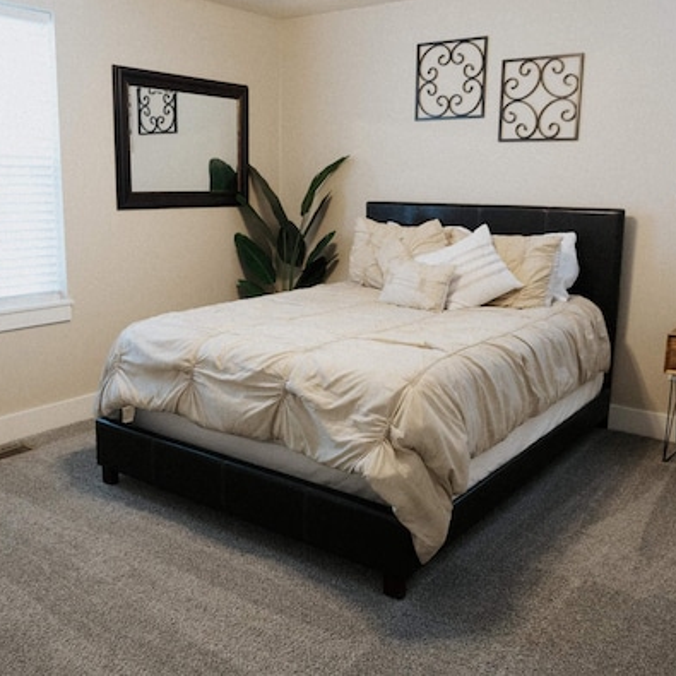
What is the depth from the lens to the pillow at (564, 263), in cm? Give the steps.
Opposite edges: (560, 232), (565, 301)
Real size parallel to the image plane ≈ 35.8 cm
Size in the image = √((565 − 560)² + (301 − 232)²) = 69 px
Focal length ≈ 720 px
Depth = focal length × real size ÷ size in the image = 720 × 35.8 ÷ 69 = 373.6 cm
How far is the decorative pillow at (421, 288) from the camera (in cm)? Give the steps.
Opposite edges: (384, 279), (449, 289)
Real size parallel to the image plane ≈ 32.6 cm
Size in the image = √((449 − 384)² + (289 − 279)²) = 66 px
Depth = focal length × real size ÷ size in the image = 720 × 32.6 ÷ 66 = 355.6 cm
